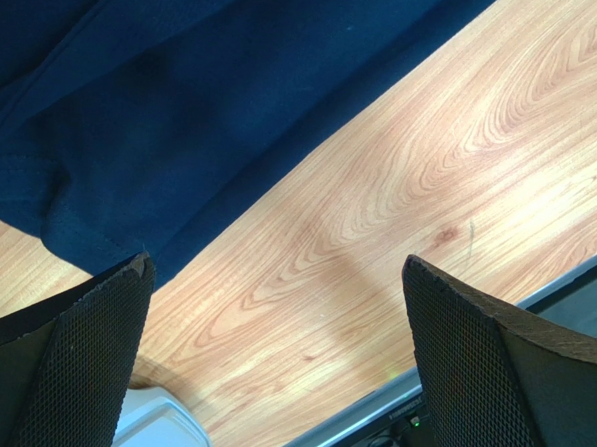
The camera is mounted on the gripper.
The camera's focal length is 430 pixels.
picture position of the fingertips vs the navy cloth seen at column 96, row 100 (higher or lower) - Lower.
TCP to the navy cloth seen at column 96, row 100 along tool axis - 65 mm.
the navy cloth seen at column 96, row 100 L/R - Left.
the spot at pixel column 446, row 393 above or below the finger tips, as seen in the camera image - Below.
